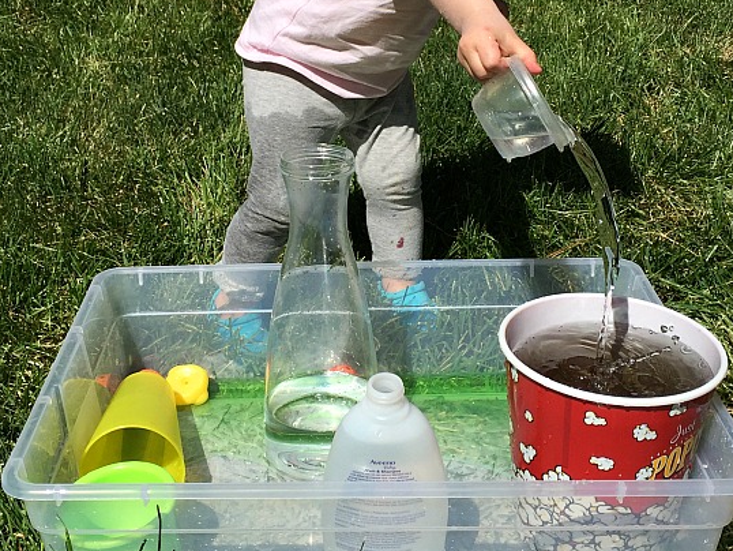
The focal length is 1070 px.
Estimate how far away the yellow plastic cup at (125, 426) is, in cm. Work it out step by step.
Edges: (164, 377), (80, 476)
Physical size ~ 19.6 cm
Apparent size = sqrt((164 - 80)**2 + (476 - 377)**2) = 130 px
Depth = focal length * physical size / apparent size = 1070 * 19.6 / 130 = 161.3 cm
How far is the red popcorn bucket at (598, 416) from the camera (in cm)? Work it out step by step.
Edges: (505, 369), (728, 369)
Physical size ~ 30.7 cm
Apparent size = 728 - 505 = 223 px
Depth = focal length * physical size / apparent size = 1070 * 30.7 / 223 = 147.3 cm
